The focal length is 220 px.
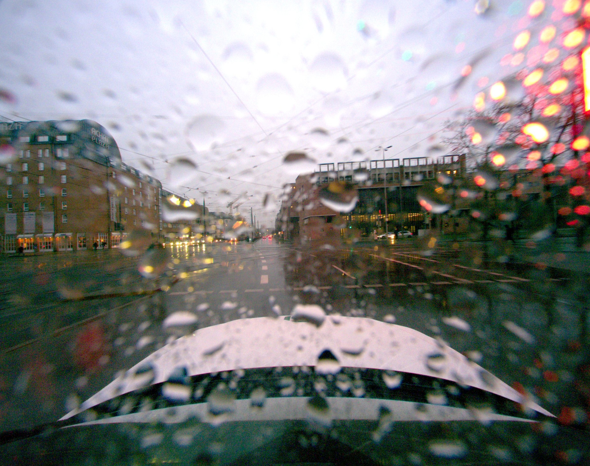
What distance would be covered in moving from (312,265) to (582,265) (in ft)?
168

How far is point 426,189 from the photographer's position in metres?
37.6

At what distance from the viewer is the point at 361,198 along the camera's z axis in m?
56.0

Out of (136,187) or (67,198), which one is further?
(136,187)

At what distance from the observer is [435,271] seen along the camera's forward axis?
8389 mm

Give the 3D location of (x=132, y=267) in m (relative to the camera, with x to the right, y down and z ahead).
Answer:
(-10.04, 2.15, 13.28)

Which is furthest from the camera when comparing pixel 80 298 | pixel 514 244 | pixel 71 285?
pixel 514 244

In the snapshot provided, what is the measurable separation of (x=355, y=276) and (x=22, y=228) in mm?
71330

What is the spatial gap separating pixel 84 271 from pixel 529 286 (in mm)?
19743

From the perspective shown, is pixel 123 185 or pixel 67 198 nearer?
pixel 67 198

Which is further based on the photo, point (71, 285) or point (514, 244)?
point (514, 244)

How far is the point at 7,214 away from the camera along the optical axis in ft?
137

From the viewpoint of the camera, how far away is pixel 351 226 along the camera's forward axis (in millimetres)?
50449

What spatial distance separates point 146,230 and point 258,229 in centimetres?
4132

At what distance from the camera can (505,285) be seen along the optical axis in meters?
6.10

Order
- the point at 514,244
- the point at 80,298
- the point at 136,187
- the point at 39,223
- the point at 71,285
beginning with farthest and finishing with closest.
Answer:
the point at 136,187 → the point at 39,223 → the point at 514,244 → the point at 71,285 → the point at 80,298

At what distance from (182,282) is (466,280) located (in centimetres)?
925

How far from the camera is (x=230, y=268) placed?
10.7 metres

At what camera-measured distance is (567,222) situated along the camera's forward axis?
7564 centimetres

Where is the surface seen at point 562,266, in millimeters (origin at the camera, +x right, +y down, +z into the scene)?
(10666, 1390, 8938)

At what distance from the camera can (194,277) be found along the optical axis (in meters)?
8.77

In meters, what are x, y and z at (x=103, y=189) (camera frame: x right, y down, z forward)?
(-45.07, -9.54, 50.98)

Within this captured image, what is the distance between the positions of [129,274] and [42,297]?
4003 mm
